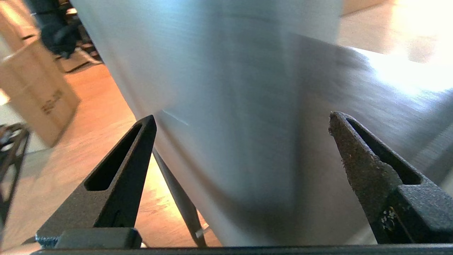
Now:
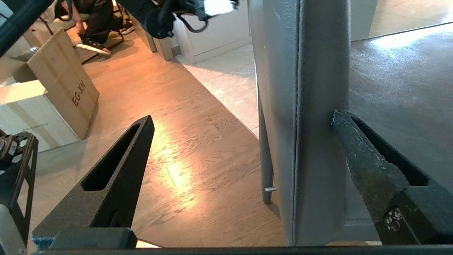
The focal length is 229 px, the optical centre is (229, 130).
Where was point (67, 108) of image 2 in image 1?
[35, 116]
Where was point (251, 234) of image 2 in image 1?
out of view
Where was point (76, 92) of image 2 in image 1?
[50, 101]
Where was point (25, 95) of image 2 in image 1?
out of view
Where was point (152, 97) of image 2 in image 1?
[127, 107]
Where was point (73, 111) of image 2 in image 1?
[42, 119]
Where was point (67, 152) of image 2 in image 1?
[32, 159]
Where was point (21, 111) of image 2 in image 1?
out of view
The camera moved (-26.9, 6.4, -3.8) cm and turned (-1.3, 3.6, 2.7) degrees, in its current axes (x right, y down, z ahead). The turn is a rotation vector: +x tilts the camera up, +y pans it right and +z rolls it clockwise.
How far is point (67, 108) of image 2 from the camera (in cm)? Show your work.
In image 1: (35, 116)
Lens distortion: too large to triangulate
Depth ≈ 115.9 cm
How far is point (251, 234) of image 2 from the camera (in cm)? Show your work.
In image 1: out of view, so can't triangulate
Depth ≈ 75.8 cm
